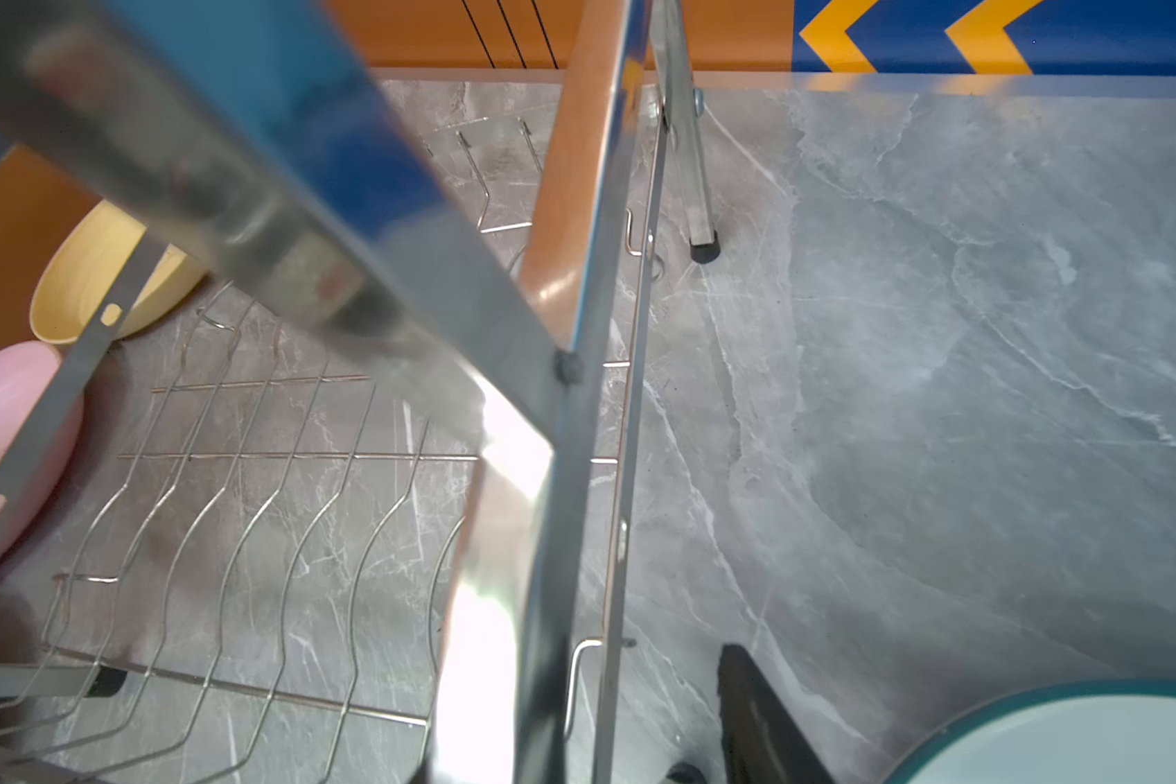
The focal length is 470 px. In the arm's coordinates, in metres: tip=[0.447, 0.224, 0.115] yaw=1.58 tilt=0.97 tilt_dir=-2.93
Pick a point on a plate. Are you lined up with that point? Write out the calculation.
Plate: pixel (1101, 755)
Spot straight below the gripper: (615, 669)
Gap right in the image ≈ 0.119 m
Gap up in the image ≈ -0.022 m
Image right, in the arm's axes = (cos(yaw), sin(yaw)) = (cos(1.58), sin(1.58)) = (-0.009, 1.000)
Image up, in the arm's axes = (-sin(yaw), cos(yaw)) = (-1.000, -0.009)
Move = gap right × image right + gap up × image up = 0.119 × (-0.009, 1.000) + (-0.022) × (-1.000, -0.009) = (0.021, 0.119) m
Target = tip + move = (0.447, 0.224) + (0.021, 0.119) = (0.468, 0.343) m
Distance to move = √(0.021² + 0.119²) = 0.121 m
Lined up (within 0.02 m)? 0.121 ≥ 0.02, so no
